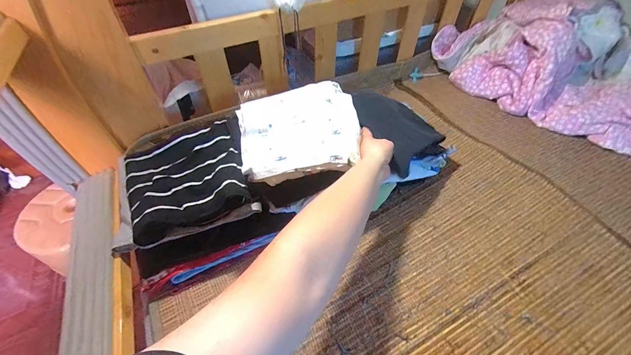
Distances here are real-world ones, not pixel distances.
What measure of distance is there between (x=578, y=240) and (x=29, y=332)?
4.283 feet

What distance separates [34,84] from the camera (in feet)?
1.347

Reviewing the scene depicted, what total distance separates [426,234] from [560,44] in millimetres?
583

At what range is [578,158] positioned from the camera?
0.622 m

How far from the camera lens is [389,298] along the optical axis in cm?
44.3

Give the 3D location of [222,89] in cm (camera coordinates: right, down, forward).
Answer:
(-20.5, -19.2, 59.3)

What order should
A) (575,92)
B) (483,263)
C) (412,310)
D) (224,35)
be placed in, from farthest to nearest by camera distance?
(575,92) > (224,35) > (483,263) > (412,310)

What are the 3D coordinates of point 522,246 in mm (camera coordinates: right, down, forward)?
(369, 123, 483)

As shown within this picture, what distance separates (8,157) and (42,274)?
0.549m

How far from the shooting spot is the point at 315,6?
0.545m

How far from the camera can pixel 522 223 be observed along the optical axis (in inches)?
20.01

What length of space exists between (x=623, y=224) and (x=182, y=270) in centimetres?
78.4

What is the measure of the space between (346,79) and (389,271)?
1.688 ft

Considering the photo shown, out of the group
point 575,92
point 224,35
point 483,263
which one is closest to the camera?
point 483,263

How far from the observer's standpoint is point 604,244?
0.465 meters

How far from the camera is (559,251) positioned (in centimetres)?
46.9

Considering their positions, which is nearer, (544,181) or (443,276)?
(443,276)

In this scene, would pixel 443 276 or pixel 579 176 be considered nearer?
pixel 443 276

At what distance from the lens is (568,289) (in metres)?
0.436

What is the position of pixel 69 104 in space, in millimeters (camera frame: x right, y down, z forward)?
(-455, -135, 502)

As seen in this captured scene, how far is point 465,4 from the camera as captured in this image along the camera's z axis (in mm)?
761

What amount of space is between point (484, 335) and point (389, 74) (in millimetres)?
682

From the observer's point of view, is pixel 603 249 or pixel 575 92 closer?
pixel 603 249
